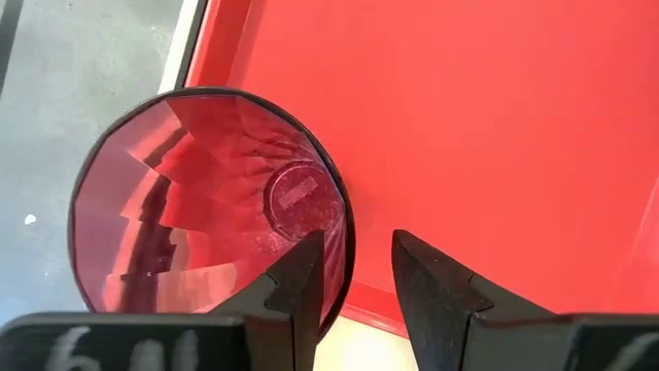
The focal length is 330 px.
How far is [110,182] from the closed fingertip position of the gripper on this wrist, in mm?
87

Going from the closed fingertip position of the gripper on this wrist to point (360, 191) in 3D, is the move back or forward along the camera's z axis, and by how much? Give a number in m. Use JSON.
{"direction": "forward", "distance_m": 0.144}

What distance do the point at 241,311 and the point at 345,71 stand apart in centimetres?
22.5

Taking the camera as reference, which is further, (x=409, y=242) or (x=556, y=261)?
(x=556, y=261)

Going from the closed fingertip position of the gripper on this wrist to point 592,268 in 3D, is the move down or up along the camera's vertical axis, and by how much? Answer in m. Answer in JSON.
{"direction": "down", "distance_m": 0.038}

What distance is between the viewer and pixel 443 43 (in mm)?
244

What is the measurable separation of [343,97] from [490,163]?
119mm

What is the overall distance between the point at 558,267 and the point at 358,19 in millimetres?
234

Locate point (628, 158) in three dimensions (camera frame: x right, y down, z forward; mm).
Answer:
(208, -21, 231)

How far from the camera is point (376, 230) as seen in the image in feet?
0.83

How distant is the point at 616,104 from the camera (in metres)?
0.23

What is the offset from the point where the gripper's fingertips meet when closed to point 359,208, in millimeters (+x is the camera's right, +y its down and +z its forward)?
(11, -4, 145)

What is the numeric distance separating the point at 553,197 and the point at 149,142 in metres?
0.26

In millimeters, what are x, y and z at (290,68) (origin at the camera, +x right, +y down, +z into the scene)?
(-32, -93, 258)

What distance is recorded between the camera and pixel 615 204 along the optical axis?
0.23 metres

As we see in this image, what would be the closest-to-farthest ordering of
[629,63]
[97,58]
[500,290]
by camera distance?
[500,290] → [629,63] → [97,58]

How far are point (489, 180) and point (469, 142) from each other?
1.24 inches

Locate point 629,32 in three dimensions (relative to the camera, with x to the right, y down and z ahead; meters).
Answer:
(0.206, -0.108, 0.229)

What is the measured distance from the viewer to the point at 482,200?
0.24 metres

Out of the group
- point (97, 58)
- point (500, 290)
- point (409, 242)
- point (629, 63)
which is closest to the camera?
point (500, 290)

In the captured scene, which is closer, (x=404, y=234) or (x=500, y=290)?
(x=500, y=290)

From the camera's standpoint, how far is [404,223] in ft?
0.82

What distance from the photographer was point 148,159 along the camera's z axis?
120mm

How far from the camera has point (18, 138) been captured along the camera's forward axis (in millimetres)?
1278

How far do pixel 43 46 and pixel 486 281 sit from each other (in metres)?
1.72

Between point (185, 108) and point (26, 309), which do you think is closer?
point (185, 108)

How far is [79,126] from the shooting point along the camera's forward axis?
1243 millimetres
